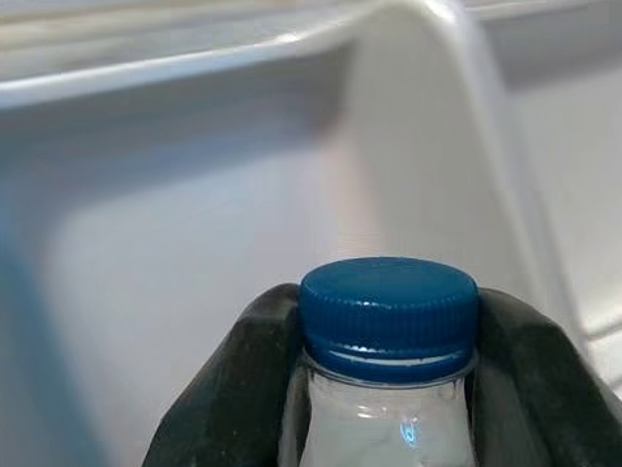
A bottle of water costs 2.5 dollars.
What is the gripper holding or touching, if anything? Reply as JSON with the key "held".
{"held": "clear bottle with a blue cap"}

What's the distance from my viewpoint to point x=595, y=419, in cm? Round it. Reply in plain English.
Its depth is about 6 centimeters.

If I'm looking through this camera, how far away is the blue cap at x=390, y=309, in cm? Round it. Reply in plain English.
Roughly 8 centimeters from the viewpoint.

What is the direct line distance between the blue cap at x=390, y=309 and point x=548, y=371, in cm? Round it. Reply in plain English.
Around 2 centimeters, point to point.

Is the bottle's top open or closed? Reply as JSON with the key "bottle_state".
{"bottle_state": "closed"}

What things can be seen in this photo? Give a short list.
A capped bottle, dark gripper fingers, a pale divided tray or basin

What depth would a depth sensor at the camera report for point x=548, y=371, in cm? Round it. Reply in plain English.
It's 7 centimeters away.

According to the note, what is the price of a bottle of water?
2.5 dollars

